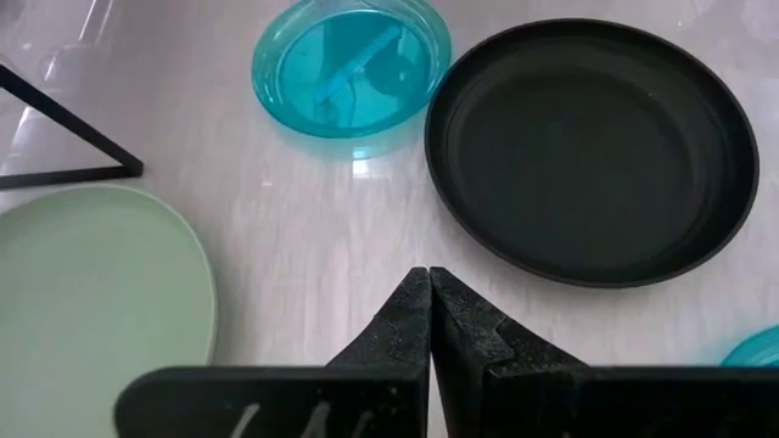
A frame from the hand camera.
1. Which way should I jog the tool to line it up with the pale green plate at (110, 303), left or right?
Left.
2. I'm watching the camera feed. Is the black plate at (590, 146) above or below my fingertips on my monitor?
Above.
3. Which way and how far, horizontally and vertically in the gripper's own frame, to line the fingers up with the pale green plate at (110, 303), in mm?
Left: 195 millimeters and down: 81 millimeters.
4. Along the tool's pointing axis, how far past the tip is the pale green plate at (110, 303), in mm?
125 millimeters.
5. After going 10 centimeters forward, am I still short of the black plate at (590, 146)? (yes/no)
Yes.
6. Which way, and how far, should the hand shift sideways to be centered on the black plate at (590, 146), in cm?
Right: 12.2 centimeters.
